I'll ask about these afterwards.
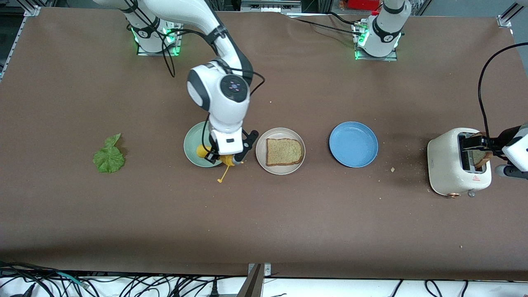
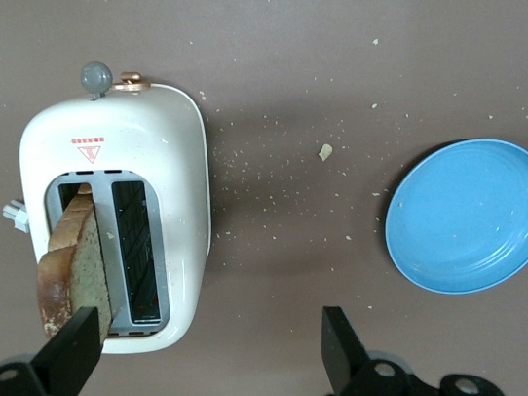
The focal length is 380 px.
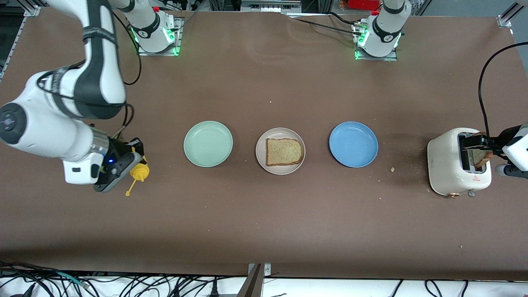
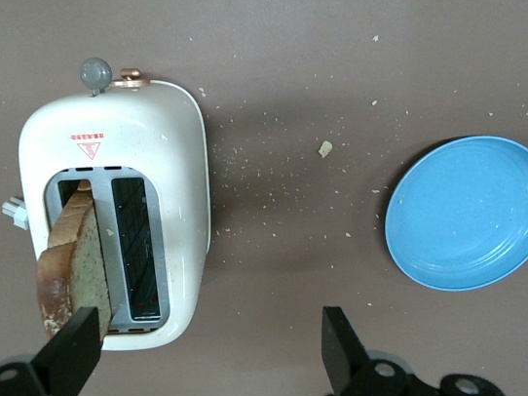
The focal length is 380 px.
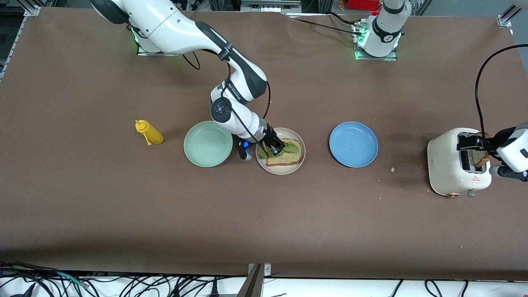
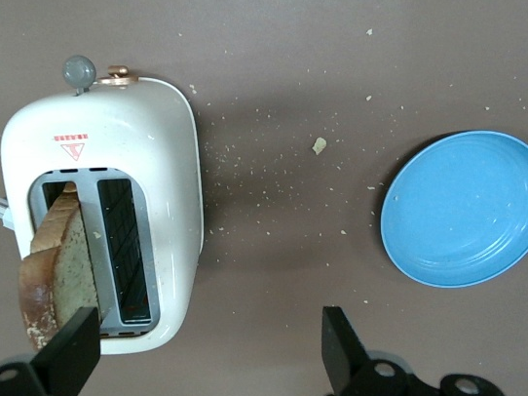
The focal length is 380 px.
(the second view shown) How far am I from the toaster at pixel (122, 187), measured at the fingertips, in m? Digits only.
0.169
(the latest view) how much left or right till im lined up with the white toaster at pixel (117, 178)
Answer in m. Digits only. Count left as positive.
0.086
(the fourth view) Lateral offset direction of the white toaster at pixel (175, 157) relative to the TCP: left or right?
left
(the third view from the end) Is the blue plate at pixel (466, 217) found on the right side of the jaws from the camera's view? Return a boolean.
True
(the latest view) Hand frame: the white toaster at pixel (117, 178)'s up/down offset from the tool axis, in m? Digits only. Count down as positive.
-0.044
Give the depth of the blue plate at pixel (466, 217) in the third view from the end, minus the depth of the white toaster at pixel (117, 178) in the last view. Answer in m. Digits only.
0.157
